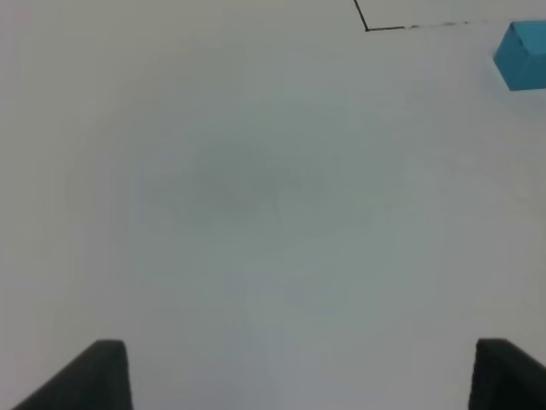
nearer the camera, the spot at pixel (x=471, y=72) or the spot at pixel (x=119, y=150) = The spot at pixel (x=119, y=150).
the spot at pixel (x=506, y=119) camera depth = 0.459 m.
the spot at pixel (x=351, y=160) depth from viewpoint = 0.425 m.
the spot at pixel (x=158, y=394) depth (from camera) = 0.106 m.
